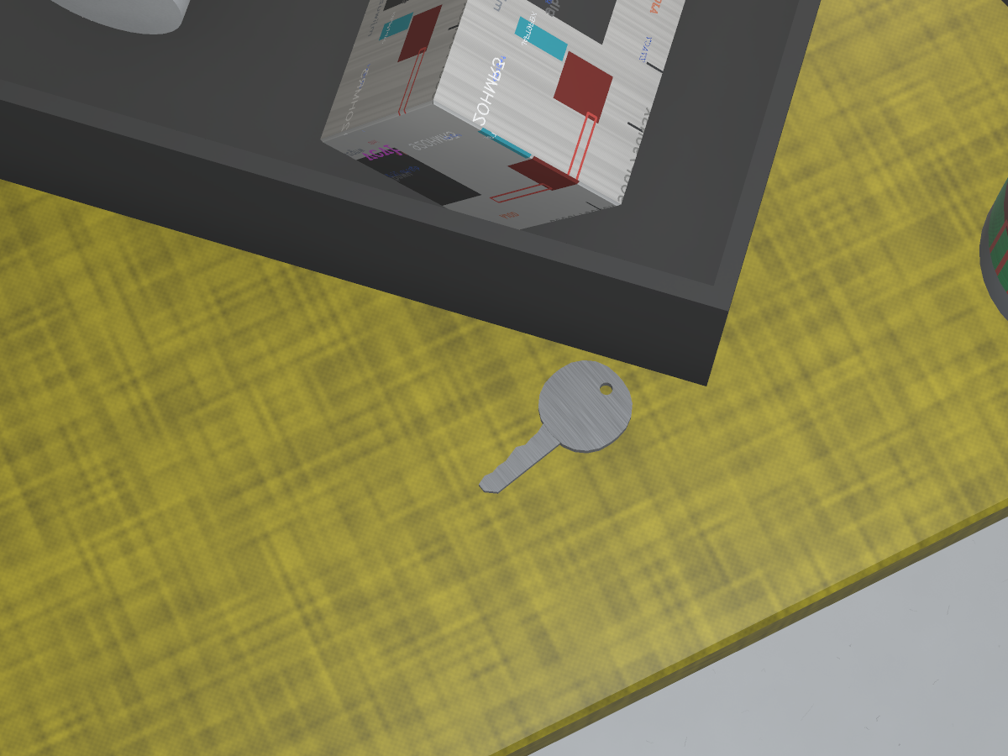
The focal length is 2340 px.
[request] depth from camera for point (651, 264)
[reply] 0.736 meters
[request] Could you check if the key at (569, 419) is closer to the camera than 0.5 meters? (yes/no)
[reply] No
[request] In the actual world, point (476, 272) is how far from point (736, 657)?
[reply] 0.754 meters
[request] Next, the distance between the key at (569, 419) and point (884, 678).
[reply] 0.729 meters
[request] Which is the more distant of point (476, 272) and point (736, 657)?
[reply] Point (736, 657)
[request] Given point (485, 589) and point (884, 678), return the one farther from the camera.
[reply] Point (884, 678)
[request] What's the camera's distance to point (91, 705)?
[reply] 0.700 meters
